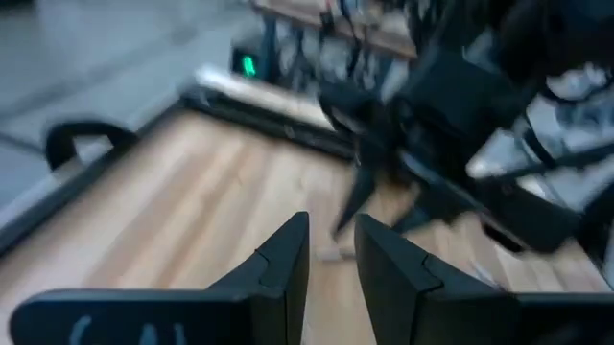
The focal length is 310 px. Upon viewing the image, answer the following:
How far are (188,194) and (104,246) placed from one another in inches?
4.27

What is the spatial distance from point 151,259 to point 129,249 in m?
0.024

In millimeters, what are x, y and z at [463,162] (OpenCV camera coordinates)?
(101, -9, 203)

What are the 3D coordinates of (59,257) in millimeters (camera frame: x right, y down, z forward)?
(-232, 76, 285)

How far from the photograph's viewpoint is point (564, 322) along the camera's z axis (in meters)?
0.036

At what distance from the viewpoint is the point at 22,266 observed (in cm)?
27.1

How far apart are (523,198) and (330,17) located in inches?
54.65

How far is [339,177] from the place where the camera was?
1.627 feet

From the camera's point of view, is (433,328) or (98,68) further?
(98,68)

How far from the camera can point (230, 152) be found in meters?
0.472

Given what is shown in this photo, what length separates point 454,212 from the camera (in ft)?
0.680

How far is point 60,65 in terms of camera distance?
2.071 metres

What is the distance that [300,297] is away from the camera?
0.255 ft

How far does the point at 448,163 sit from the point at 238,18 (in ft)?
13.983

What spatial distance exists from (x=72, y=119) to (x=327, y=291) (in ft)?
1.162

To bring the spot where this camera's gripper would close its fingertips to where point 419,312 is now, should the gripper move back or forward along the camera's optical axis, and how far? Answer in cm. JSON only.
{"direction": "back", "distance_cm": 4.9}

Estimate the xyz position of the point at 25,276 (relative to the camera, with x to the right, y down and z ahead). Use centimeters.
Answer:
(-24.5, 8.7, 26.5)

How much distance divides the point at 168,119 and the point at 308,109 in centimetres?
26.4

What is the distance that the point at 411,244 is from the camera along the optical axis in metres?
0.080

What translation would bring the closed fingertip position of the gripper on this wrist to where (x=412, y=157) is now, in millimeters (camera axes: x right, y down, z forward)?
(62, -32, 108)

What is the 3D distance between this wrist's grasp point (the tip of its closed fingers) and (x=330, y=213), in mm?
321

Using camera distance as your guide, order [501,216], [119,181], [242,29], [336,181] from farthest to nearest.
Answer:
[242,29]
[336,181]
[119,181]
[501,216]

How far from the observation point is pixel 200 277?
308mm

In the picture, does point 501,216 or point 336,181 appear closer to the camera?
point 501,216

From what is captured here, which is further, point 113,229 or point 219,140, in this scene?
point 219,140

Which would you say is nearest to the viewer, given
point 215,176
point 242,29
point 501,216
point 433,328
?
point 433,328

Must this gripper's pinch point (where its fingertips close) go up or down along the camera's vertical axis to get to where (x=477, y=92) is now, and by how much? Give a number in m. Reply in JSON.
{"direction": "up", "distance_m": 0.065}
